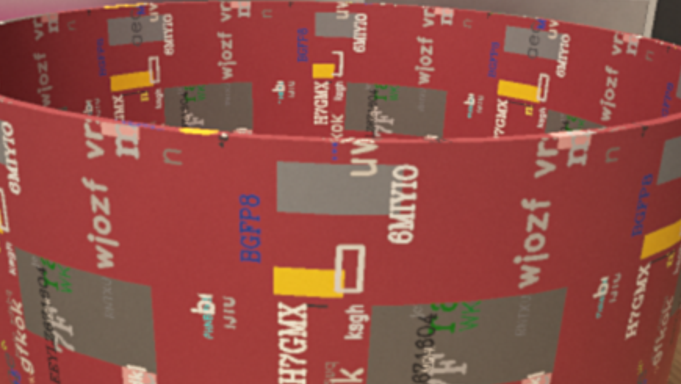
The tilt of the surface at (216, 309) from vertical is 1 degree.
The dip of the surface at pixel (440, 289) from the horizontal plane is 89 degrees.
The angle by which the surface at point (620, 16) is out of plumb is 0 degrees.
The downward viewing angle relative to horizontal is 18 degrees.
